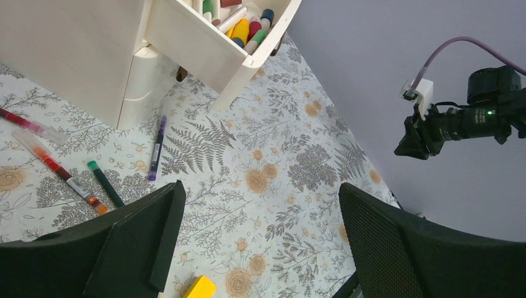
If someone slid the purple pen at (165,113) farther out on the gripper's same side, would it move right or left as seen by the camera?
Left.
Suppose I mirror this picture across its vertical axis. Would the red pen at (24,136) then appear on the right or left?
Right.
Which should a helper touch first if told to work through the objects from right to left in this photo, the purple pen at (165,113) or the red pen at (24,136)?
The purple pen.
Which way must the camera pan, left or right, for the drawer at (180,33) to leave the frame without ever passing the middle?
Right.
